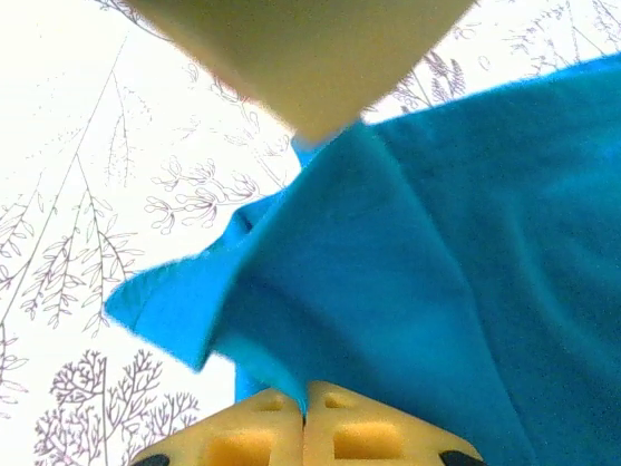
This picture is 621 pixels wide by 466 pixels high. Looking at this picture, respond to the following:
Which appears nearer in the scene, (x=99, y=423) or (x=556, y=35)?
(x=99, y=423)

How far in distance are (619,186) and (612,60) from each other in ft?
0.20

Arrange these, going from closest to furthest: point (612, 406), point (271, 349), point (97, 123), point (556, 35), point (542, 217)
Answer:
point (271, 349) → point (612, 406) → point (542, 217) → point (97, 123) → point (556, 35)

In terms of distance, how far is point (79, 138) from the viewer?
156 millimetres

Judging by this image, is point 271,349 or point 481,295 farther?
point 481,295

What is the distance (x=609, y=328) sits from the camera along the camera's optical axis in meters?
0.12

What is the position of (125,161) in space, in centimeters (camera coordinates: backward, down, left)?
(-15.2, -2.5, 6.6)

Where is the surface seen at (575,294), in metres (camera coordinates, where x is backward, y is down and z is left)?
(-0.126, 0.018, -0.076)

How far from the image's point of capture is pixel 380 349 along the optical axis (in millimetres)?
109

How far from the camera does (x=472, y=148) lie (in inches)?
5.63

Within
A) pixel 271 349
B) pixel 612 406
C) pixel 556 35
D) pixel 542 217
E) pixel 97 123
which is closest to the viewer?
pixel 271 349

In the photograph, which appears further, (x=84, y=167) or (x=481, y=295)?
(x=84, y=167)

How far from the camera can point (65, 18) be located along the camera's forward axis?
18.5cm

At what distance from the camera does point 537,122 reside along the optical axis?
0.15 meters

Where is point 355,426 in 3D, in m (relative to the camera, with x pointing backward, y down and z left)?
(-0.071, 0.032, -0.007)

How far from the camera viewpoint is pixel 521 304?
0.12m

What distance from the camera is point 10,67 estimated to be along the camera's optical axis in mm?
172

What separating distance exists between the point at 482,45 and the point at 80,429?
0.19m

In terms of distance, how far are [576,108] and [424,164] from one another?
0.195 feet

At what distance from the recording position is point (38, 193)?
0.15 meters

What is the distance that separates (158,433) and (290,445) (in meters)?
0.07

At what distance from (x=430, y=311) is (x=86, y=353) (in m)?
0.10
